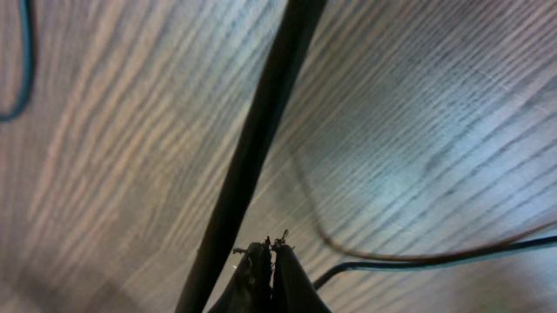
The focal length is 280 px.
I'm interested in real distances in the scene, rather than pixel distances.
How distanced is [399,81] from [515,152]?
6.3 centimetres

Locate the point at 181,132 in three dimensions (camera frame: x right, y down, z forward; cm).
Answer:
(-5.0, -1.2, 15.1)

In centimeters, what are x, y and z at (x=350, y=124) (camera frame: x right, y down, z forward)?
(3.5, -1.4, 13.3)

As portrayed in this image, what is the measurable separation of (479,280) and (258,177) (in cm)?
14.5

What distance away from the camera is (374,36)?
11.3cm

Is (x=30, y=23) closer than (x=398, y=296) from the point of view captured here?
Yes

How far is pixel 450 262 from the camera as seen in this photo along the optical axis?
0.536 ft

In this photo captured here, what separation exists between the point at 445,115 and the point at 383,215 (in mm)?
62

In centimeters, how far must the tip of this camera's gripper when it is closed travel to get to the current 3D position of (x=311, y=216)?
7.3

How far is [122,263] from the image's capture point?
21.8 cm

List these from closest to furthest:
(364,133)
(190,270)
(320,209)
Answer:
(364,133)
(320,209)
(190,270)

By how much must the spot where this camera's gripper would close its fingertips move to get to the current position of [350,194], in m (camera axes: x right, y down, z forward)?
(0.040, -0.014, 0.057)

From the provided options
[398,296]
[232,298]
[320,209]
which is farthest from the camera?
[398,296]

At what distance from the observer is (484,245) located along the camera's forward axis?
0.503ft

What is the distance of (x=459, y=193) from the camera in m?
0.141

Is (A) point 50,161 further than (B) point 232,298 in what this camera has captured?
Yes

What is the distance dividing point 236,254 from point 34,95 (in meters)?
0.152

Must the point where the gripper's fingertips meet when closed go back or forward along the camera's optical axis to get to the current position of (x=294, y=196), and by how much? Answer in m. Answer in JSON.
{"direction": "forward", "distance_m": 0.064}

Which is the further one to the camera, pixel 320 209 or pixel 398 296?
pixel 398 296

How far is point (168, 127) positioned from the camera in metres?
0.151

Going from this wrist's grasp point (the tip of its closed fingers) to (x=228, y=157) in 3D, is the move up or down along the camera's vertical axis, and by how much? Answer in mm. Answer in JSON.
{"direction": "up", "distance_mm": 33}

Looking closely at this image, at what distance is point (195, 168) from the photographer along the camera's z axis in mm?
161

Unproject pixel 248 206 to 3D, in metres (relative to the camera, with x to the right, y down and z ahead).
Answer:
(-0.016, 0.031, 0.168)

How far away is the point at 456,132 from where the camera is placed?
0.126 m

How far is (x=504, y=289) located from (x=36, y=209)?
0.316 meters

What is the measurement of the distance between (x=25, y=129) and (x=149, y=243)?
0.104 metres

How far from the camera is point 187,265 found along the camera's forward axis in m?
0.207
